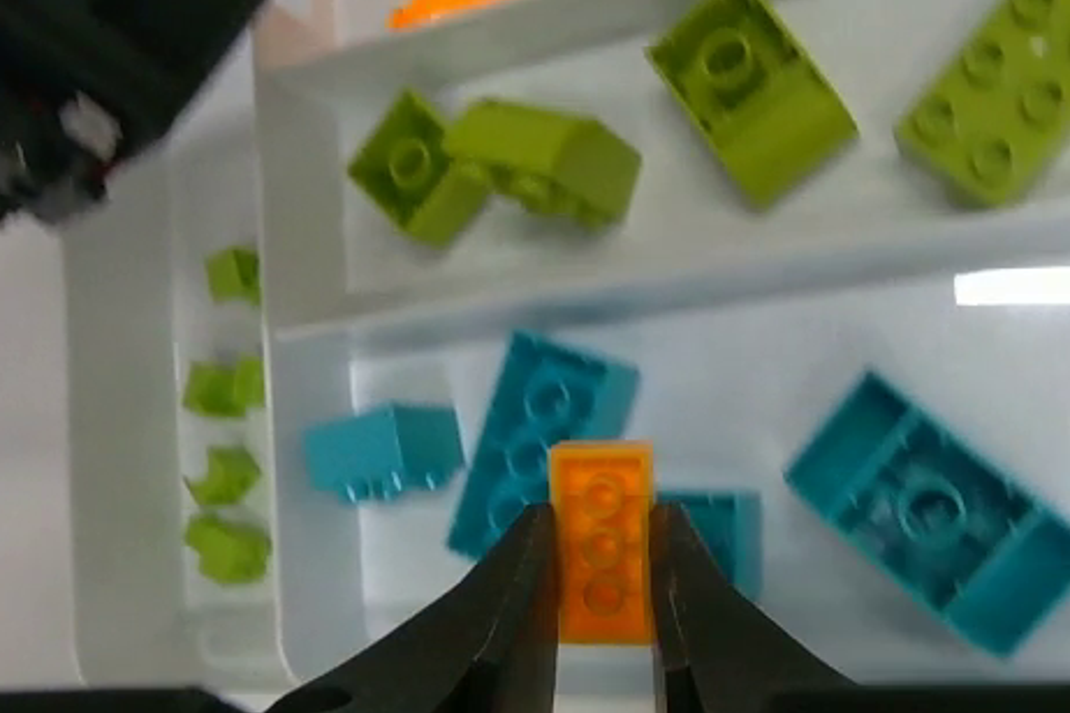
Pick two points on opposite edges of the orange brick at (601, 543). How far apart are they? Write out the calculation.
Actual span ~ 3.1 cm
Opposite edges: (601, 443), (601, 642)
Span in pixels = 642 - 443 = 199 px
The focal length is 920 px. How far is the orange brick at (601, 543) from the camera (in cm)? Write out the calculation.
Depth = focal length * actual span / span in pixels = 920 * 3.1 / 199 = 14.3 cm
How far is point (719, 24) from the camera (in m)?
0.231
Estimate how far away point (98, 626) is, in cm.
28.8
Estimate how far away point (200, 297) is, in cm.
32.3
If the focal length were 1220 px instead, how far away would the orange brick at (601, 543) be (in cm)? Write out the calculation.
Depth = focal length * actual span / span in pixels = 1220 * 3.1 / 199 = 19.0 cm
